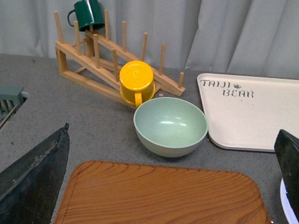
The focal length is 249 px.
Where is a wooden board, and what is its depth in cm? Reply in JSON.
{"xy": [160, 199], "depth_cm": 37.5}
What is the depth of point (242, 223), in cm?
35.1
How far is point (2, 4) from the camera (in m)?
0.665
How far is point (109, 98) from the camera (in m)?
0.603
